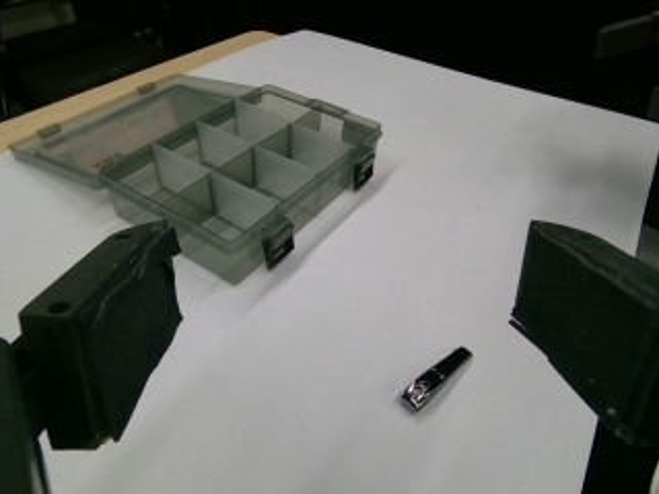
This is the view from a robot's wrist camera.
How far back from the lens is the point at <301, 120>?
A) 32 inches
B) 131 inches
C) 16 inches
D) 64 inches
C
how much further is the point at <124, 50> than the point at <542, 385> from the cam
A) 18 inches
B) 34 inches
B
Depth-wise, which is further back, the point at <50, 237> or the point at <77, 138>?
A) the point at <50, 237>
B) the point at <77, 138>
B
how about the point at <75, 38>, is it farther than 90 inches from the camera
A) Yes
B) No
B
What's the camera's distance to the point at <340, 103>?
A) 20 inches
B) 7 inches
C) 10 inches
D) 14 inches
A
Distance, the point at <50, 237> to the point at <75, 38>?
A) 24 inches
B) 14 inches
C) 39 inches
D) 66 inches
C
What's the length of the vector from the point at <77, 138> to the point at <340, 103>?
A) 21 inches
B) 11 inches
B
